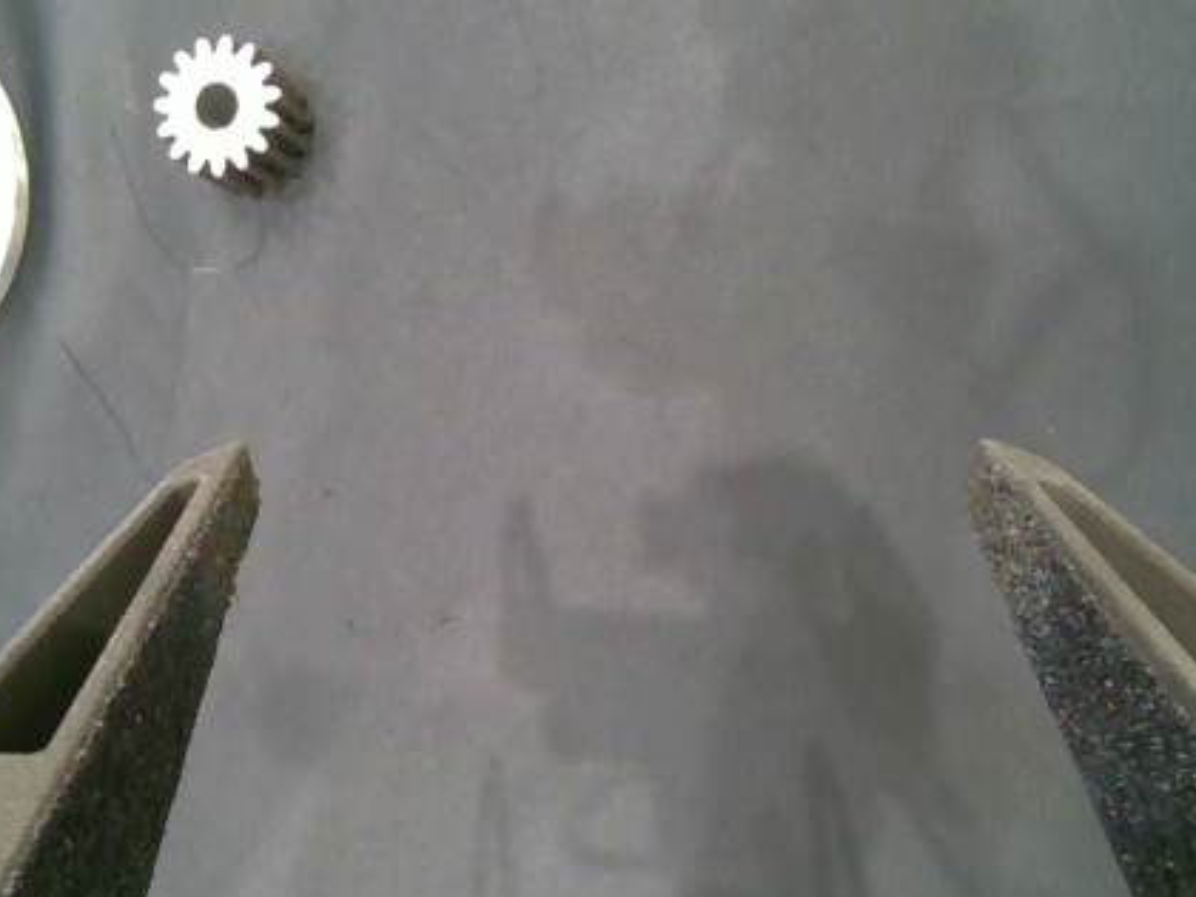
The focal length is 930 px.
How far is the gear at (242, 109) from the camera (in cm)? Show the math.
Physical span ≈ 4.0 cm
Edge pixels: (187, 168), (277, 73)
Apparent span = √((277 - 187)² + (168 - 73)²) = 131 px
Depth = focal length × physical span / apparent span = 930 × 4.0 / 131 = 28.4 cm
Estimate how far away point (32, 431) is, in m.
0.329
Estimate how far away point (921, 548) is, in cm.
27.2
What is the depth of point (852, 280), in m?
0.271
